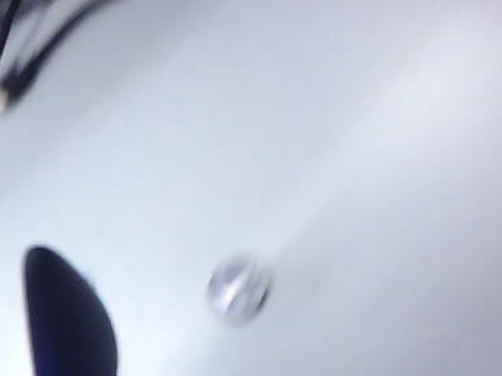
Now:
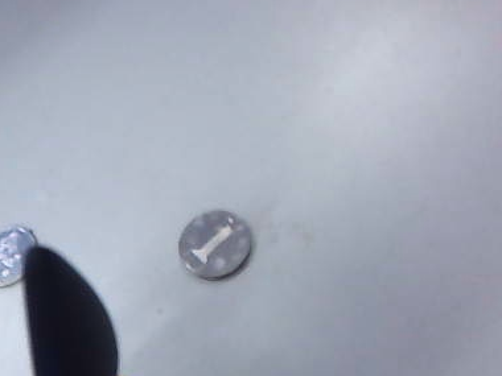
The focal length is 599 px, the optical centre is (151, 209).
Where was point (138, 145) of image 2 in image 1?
[170, 200]
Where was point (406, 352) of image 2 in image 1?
out of view
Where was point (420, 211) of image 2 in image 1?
[406, 252]
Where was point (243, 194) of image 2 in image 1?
[256, 241]
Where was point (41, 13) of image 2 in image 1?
[93, 88]
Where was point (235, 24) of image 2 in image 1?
[253, 91]
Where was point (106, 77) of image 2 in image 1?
[145, 142]
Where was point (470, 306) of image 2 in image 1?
[446, 335]
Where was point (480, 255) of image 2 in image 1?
[456, 290]
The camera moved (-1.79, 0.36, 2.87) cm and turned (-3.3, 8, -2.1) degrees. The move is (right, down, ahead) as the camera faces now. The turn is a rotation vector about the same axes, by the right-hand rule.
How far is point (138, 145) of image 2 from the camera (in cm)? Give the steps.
Same point in image 1: (170, 200)
Lens distortion: small
Without the rotation = (170, 200) rotated by (3.3, -8, 2.1) degrees = (87, 164)
Shift in x = 87 - 138 = -51 px
Pixels from centre = 87 - 151 = -64 px
Depth = (focal length × move right - pixels from centre × move ahead) / shift = (599 × (-1.79) - (-64) × 2.87) / (-51) = (-1072.21 - (-183.68)) / (-51) = -888.53 / (-51) = 17.4 cm
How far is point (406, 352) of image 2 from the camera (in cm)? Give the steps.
Same point in image 1: out of view, so can't triangulate
Depth by eye ≈ 12.7 cm
